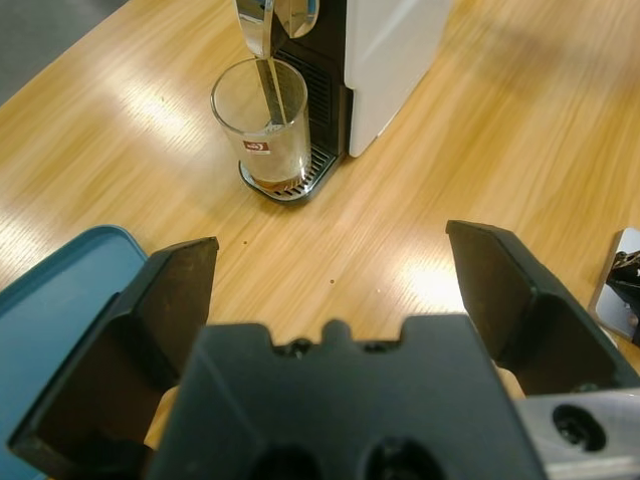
Query: Farther one, point [439, 302] or point [20, 168]? Answer in a sentence.
Result: Checking point [439, 302] against point [20, 168], the farther from the camera turns out to be point [20, 168].
Query: how about point [457, 99], is it farther than 22cm from the camera
True or false?
Result: true
Query: distance from camera to point [531, 364]? Answer in a sentence.
Result: Measured from the camera, point [531, 364] is 7.6cm away.
Query: How far from the camera would you say point [481, 36] is? Answer in a sentence.
Result: The picture puts point [481, 36] at a depth of 40.4cm.
